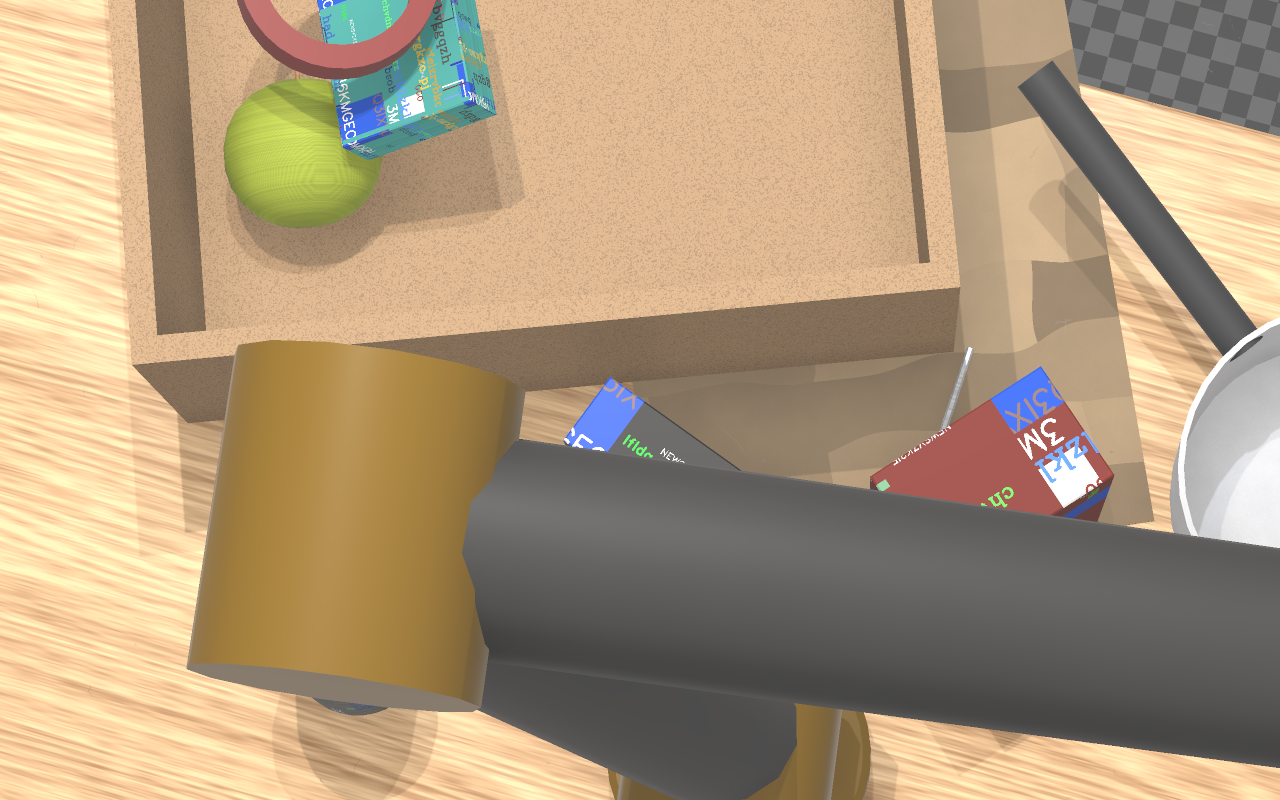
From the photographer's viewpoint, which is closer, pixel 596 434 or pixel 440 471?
pixel 440 471

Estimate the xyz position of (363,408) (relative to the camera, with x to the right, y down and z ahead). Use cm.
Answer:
(-9.2, 0.3, 139.9)

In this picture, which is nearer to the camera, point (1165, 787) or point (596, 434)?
point (596, 434)

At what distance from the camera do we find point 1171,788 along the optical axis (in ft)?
7.03

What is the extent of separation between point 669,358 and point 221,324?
0.24 m

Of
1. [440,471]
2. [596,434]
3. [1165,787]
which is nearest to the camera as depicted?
[440,471]

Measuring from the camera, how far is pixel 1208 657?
4.781ft

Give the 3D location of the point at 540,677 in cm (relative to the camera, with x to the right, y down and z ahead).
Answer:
(-3.7, 10.4, 158.7)

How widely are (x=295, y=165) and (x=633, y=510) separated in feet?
2.45

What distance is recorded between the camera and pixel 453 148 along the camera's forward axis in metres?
2.22

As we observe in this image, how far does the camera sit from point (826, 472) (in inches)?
85.77

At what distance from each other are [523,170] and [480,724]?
0.29m

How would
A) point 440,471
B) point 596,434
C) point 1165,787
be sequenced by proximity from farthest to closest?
point 1165,787
point 596,434
point 440,471

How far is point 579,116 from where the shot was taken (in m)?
2.21

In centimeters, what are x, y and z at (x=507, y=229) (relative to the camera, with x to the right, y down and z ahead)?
(-6.9, -8.9, 220.7)

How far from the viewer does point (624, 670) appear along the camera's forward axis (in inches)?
56.84

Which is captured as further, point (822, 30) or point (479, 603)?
point (822, 30)

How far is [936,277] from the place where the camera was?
6.627 feet

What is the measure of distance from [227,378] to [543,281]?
0.646 feet

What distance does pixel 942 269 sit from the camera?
2020 millimetres

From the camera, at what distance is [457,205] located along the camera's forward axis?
2210 millimetres

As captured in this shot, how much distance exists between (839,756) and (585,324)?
0.27 m

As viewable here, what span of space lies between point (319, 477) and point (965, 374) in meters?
0.83
